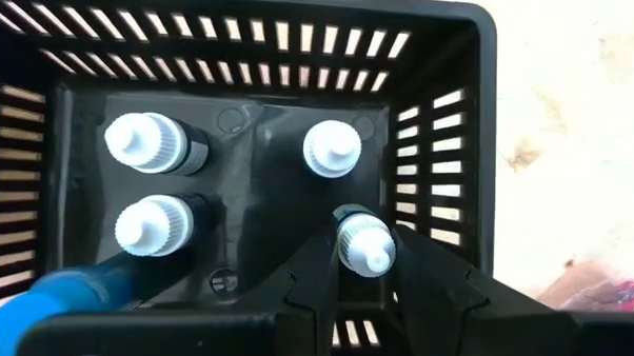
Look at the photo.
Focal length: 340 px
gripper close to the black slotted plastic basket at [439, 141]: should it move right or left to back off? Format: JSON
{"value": "left"}
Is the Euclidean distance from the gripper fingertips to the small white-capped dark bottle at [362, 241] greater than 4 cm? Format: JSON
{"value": false}
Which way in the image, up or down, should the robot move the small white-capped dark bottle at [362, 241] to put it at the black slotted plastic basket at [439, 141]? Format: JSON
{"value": "up"}
